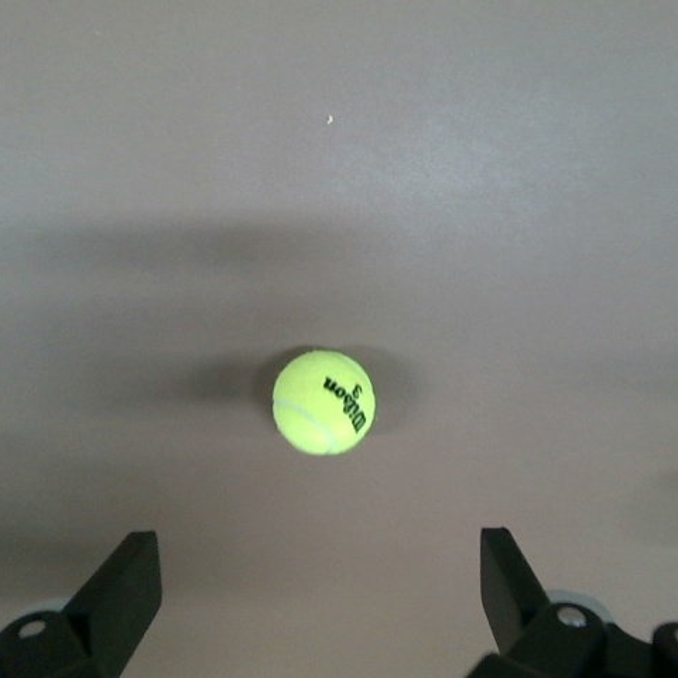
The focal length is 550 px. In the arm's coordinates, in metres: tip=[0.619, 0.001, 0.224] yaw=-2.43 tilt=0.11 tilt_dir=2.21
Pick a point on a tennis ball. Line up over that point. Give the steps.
Tennis ball: at (322, 399)
Where the gripper would land: (338, 368)
Gap right in the image ≈ -0.009 m
Gap up in the image ≈ -0.016 m
Image right, in the arm's axes = (cos(yaw), sin(yaw)) = (cos(-2.43), sin(-2.43)) = (-0.757, -0.653)
Image up, in the arm's axes = (-sin(yaw), cos(yaw)) = (0.653, -0.757)
Move = gap right · image right + gap up · image up = -0.009 · (-0.757, -0.653) + (-0.016) · (0.653, -0.757) = (-0.004, 0.018) m
New position = tip + move = (0.619, 0.001) + (-0.004, 0.018) = (0.615, 0.019) m
Distance to move = √((-0.004)² + 0.018²) = 0.018 m
Lined up to begin with (within 0.02 m)? 0.018 < 0.02, so yes
